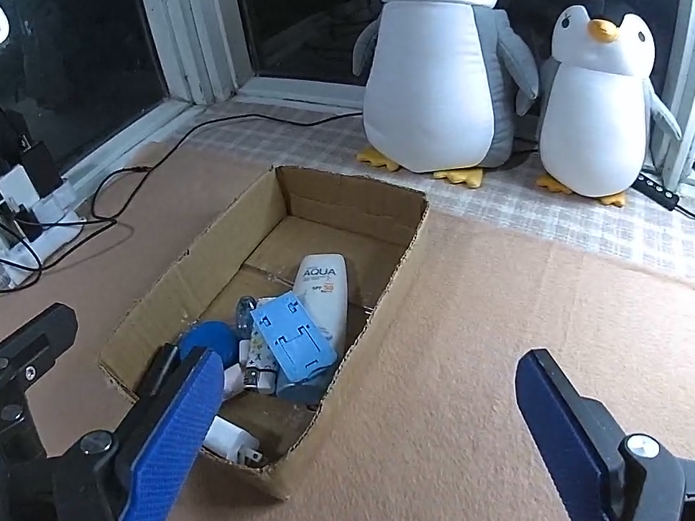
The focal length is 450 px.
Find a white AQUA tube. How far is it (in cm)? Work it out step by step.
Position in the image: (323, 291)
Edge pixels: (303, 303), (348, 303)
Size in the image = 348 - 303 = 45 px
Actual size ≈ 3.4 cm
Depth = focal length × actual size / size in the image = 450 × 3.4 / 45 = 34.0 cm
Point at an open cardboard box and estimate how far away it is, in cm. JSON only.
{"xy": [194, 264], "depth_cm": 35.8}
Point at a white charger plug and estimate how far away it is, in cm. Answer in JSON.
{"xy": [230, 435], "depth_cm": 25.1}
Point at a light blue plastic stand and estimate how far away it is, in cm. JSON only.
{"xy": [290, 335], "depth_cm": 30.3}
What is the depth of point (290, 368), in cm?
28.1
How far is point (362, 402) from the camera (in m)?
0.31
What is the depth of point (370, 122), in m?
0.50
